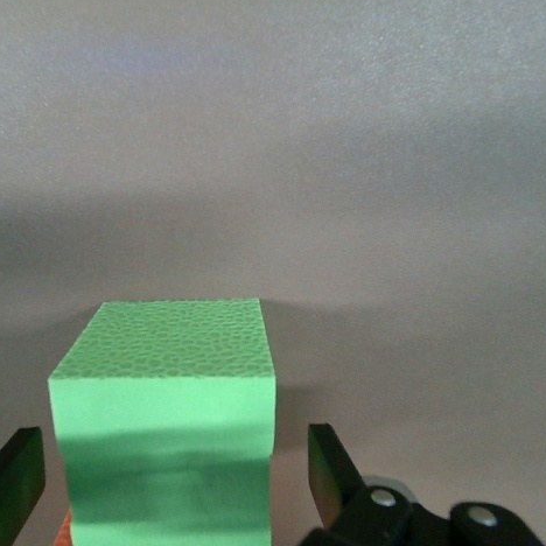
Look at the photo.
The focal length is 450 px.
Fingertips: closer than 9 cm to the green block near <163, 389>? yes
